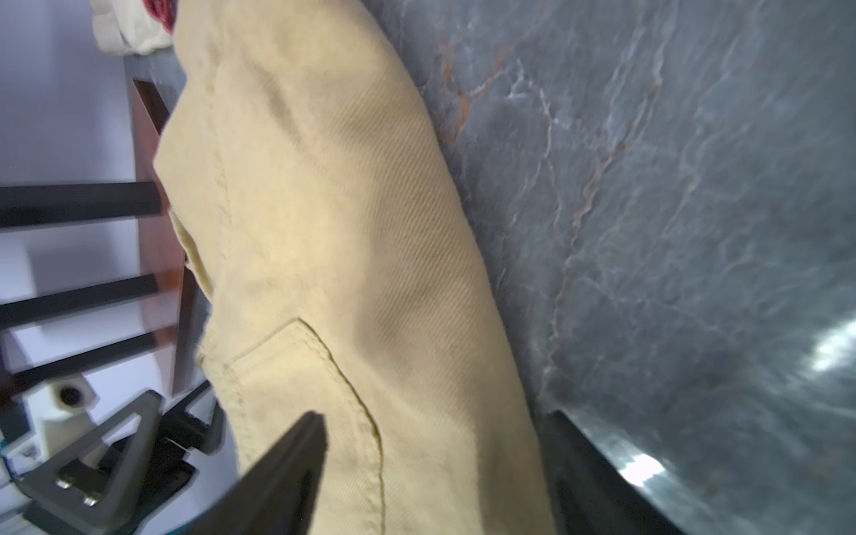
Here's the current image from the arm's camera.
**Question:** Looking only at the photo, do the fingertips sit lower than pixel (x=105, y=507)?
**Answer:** no

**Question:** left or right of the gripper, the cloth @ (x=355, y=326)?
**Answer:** left

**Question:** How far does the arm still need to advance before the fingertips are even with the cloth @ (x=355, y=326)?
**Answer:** 1.2 in

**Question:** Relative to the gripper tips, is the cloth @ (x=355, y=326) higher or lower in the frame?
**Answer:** higher

